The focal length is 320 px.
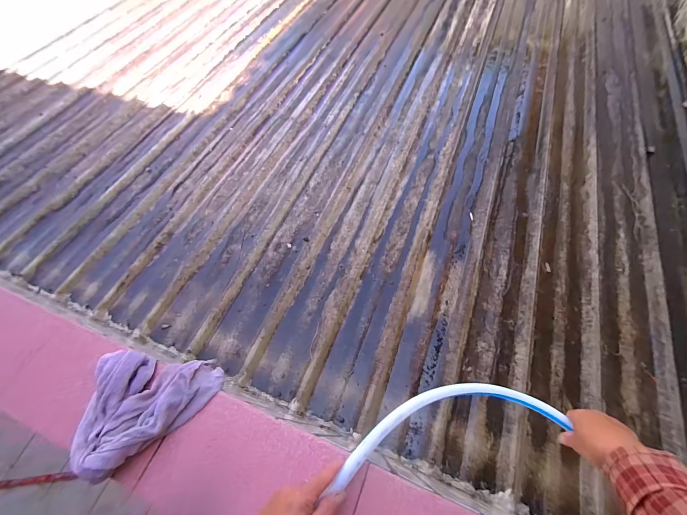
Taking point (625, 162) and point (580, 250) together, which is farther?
point (625, 162)

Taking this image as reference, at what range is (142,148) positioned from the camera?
1662mm

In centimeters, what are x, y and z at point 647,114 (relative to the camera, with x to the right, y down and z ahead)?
(154.0, -72.6, 161.8)

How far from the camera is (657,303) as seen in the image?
1.089 metres

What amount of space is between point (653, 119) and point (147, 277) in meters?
2.457

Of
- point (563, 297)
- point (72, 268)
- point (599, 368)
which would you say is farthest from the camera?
point (72, 268)

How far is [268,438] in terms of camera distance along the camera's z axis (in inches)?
18.85

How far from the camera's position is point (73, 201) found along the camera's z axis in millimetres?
1474

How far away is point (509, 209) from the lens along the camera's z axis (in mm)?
1362

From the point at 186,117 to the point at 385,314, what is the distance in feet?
5.156

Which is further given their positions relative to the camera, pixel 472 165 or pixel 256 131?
pixel 256 131

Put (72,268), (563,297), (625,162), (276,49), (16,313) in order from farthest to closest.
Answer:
(276,49)
(625,162)
(72,268)
(563,297)
(16,313)

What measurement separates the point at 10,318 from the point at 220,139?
1.346 metres

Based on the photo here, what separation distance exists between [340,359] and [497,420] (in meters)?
0.500

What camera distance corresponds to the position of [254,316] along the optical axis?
45.12 inches

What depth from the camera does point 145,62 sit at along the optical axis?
2.150m

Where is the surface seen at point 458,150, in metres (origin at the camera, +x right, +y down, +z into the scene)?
(0.561, -0.520, 1.557)

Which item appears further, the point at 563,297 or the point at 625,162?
the point at 625,162

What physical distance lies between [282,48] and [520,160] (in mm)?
1691

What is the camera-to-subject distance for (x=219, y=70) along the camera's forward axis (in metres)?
2.018

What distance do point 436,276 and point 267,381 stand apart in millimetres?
702

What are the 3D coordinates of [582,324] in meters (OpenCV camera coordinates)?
(0.802, 0.226, 1.071)

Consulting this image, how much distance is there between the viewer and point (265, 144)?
1.649m
